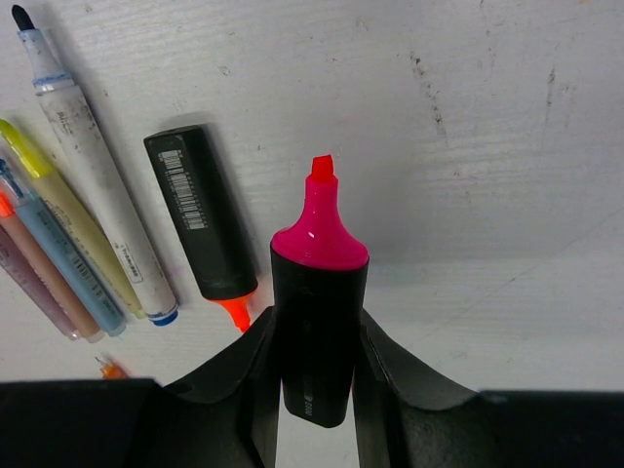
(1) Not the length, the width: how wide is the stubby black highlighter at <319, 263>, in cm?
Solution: 2.5 cm.
